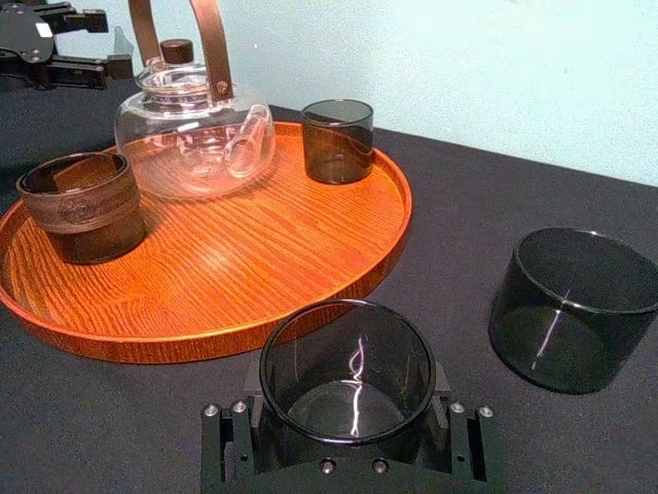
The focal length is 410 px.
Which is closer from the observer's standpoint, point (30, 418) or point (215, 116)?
point (30, 418)

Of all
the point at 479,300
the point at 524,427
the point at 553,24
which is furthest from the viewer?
the point at 553,24

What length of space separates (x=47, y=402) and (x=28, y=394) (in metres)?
0.014

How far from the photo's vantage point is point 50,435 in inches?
7.63

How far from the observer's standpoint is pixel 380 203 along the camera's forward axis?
1.158 ft

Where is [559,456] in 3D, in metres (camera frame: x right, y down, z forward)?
(0.102, 0.091, 0.179)

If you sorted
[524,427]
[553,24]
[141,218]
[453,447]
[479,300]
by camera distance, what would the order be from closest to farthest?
[453,447] < [524,427] < [479,300] < [141,218] < [553,24]

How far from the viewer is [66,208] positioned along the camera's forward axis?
260 mm

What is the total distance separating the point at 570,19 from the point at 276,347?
38.6cm

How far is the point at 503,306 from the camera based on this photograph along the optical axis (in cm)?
21.4

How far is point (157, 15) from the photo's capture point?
660 mm

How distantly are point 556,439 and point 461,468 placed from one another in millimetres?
79

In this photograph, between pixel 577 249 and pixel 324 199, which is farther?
pixel 324 199

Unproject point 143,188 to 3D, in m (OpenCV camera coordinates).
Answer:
(-0.166, -0.057, 0.357)

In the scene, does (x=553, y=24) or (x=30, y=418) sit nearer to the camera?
(x=30, y=418)

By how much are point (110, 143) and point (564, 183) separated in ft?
1.673

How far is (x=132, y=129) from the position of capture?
33.5 centimetres

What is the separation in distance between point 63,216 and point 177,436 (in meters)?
0.167

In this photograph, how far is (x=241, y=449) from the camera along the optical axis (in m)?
0.142

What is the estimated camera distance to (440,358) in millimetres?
224

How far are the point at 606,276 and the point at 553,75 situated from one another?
0.833 feet

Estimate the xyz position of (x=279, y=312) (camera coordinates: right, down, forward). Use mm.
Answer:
(-32, 37, 251)

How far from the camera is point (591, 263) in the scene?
22.1 cm
